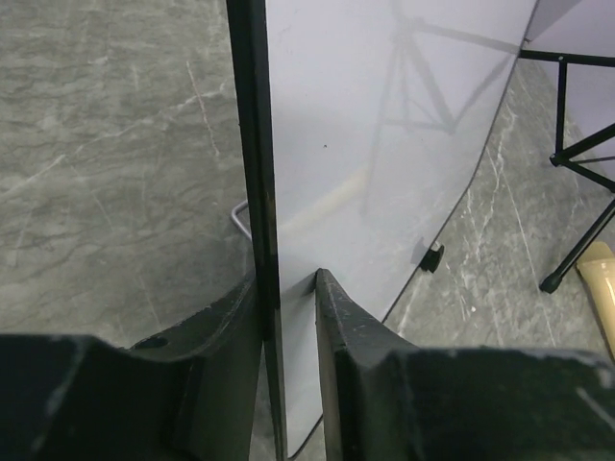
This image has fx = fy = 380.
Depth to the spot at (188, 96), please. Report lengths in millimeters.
About 351 mm.
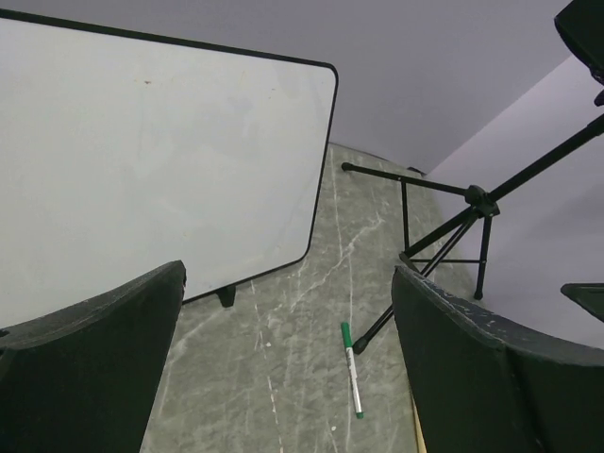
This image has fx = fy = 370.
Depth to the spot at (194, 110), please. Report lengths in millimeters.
About 371 mm.
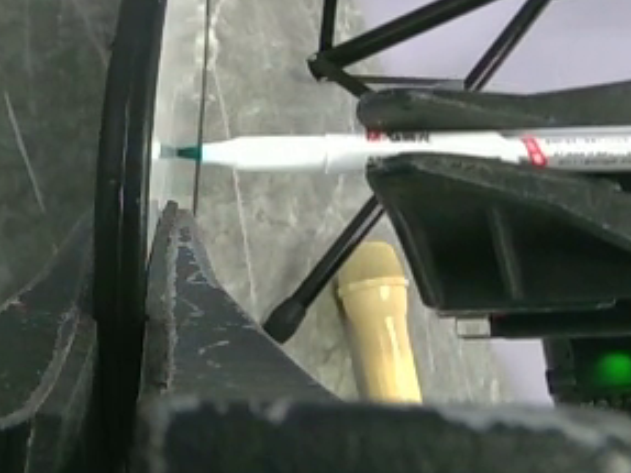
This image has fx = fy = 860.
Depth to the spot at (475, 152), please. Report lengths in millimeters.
About 205 mm.
